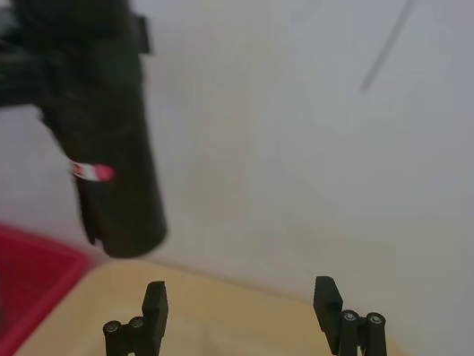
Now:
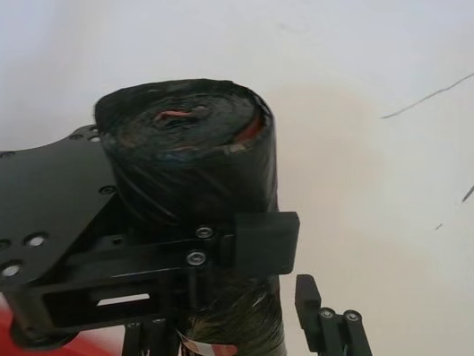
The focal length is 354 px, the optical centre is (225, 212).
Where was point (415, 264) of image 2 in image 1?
[336, 151]
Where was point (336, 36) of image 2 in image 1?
out of view
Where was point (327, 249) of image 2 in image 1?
[262, 143]
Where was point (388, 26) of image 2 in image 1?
out of view
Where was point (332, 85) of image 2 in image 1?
out of view
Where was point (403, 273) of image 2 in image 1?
[327, 160]
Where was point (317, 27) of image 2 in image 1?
out of view
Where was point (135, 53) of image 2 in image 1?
out of view
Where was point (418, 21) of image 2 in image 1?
out of view
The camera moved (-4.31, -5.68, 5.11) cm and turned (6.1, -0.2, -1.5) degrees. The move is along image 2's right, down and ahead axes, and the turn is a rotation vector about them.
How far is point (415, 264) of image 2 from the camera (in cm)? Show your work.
Same point in image 1: (336, 151)
Lens distortion: small
Corrected for the turn = (336, 151) rotated by (-6.1, 0.2, 1.5) degrees = (337, 192)
Shift in x = 337 - 415 = -78 px
Pixels from centre = 337 - 225 = 112 px
Depth = (focal length * move right - pixels from centre * move ahead) / shift = (354 * (-4.31) - 112 * 5.11) / (-78) = (-1525.74 - 572.32) / (-78) = -2098.06 / (-78) = 26.9 cm
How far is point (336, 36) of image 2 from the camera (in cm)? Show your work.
Same point in image 1: out of view, so can't triangulate
Estimated depth ~ 21.2 cm
